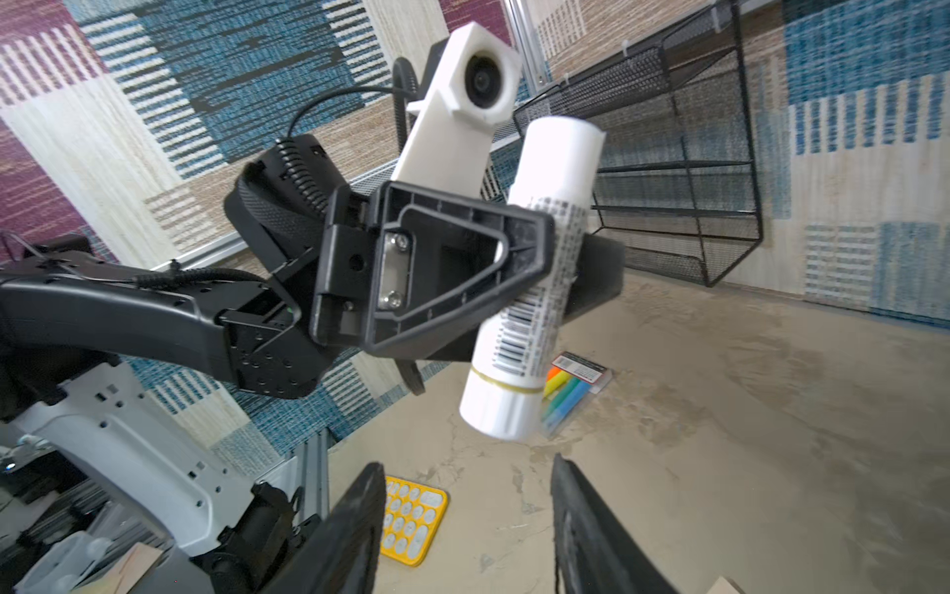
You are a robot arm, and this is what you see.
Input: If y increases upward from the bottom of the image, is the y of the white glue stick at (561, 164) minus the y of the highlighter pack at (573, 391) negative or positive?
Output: positive
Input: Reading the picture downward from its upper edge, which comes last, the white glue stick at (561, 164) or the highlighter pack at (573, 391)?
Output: the highlighter pack
